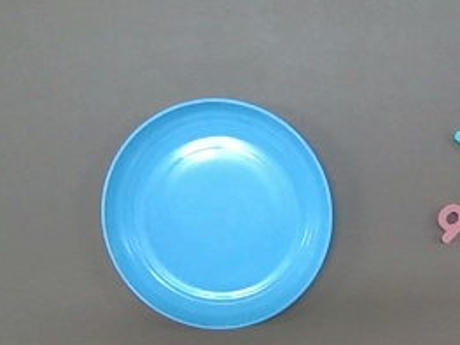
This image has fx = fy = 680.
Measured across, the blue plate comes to 19.8 cm.
